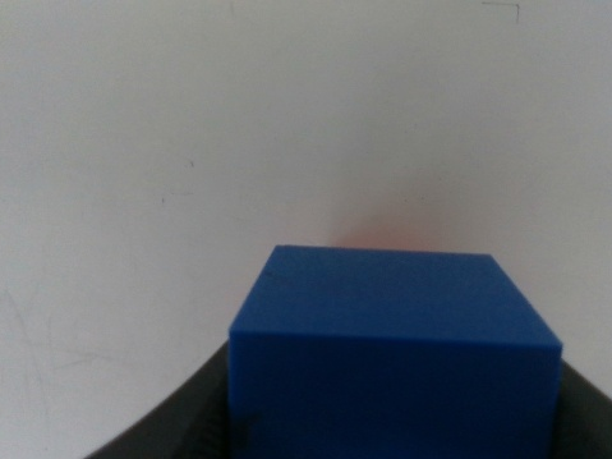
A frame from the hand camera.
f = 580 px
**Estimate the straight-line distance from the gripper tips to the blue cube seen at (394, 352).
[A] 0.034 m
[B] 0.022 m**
[B] 0.022 m

